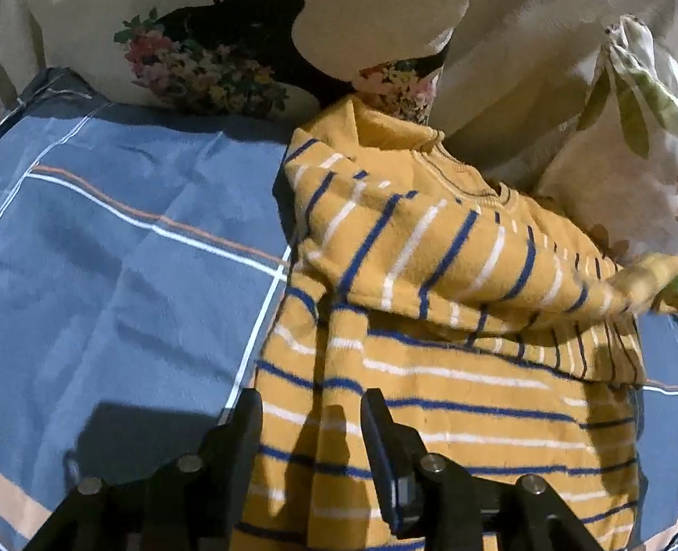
What distance is the spot at (x=129, y=438) from the camera at? I need it in centimetres. A rough figure will do.
The camera is 13 cm from the spot at (x=129, y=438).
Quick check: how far is the spot at (x=72, y=332) from the spot at (x=497, y=345)? I need it in centimetres. A rough figure will do.
I get 26 cm.
Camera distance of the spot at (x=364, y=282)? I need it in centimetres. A rough figure will do.
It's about 18 cm away.
Looking at this photo, what's the depth of the spot at (x=118, y=408)? I need it in centimetres. A rough figure will do.
Looks like 13 cm.
How far off is the spot at (x=364, y=282) from the spot at (x=412, y=165)? I need it in centimetres. A rough figure will do.
approx 16 cm
What's the camera's distance to the spot at (x=412, y=165)? I need it in centimetres. A rough figure will do.
Somewhere near 29 cm.
Looking at this photo, what's the depth of the spot at (x=72, y=332)? I need it in centimetres. A rough figure will do.
14 cm from the camera.
What is the depth value of the spot at (x=497, y=345)? I need it in centimetres. A rough figure will do.
Its depth is about 20 cm.
